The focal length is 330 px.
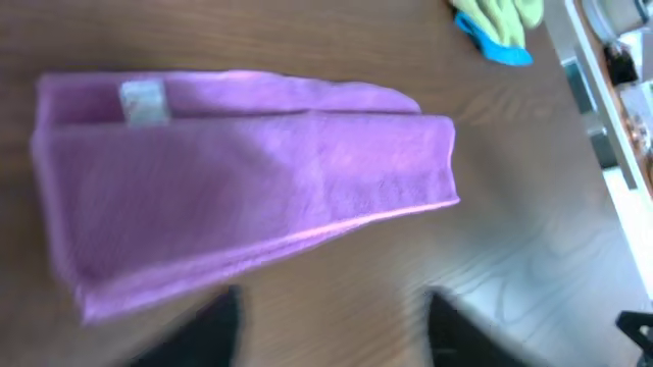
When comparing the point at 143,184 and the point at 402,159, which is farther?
the point at 402,159

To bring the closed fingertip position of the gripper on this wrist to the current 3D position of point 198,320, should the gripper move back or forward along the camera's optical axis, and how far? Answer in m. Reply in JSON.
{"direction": "back", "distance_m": 0.026}

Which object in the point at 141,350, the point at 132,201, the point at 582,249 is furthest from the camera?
the point at 582,249

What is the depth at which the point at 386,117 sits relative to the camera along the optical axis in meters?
0.265

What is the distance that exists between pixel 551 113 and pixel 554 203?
19.4cm

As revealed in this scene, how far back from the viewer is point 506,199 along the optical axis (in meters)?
0.417

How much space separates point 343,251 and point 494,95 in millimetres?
367

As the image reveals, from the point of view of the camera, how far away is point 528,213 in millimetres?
446

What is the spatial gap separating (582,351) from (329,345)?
42.8 centimetres

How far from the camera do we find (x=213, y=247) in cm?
16.0

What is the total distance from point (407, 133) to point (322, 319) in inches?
6.35

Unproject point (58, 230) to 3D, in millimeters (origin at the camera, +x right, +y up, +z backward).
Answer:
(-98, -17, -118)

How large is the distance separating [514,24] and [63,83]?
1.866 ft

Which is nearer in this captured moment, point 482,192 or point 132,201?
point 132,201

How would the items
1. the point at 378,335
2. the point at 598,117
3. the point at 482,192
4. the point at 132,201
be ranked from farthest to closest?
the point at 598,117 → the point at 482,192 → the point at 378,335 → the point at 132,201

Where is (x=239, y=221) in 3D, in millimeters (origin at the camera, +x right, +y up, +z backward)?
(-46, -19, -171)

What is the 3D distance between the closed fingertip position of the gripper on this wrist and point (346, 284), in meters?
0.149

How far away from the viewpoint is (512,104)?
1.661 ft

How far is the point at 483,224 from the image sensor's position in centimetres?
36.9

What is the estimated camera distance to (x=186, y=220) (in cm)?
15.1

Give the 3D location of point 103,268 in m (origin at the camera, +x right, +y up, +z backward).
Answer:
(-0.086, -0.032, -0.125)

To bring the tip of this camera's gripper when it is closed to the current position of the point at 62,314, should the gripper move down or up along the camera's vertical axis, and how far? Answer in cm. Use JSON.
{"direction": "down", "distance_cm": 2.4}

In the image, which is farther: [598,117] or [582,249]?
[598,117]

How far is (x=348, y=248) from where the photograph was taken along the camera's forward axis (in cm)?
24.8

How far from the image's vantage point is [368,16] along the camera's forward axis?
0.336m

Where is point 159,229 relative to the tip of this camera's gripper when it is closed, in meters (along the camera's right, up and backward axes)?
(-0.072, 0.014, -0.046)

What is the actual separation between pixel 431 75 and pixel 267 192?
28.0cm
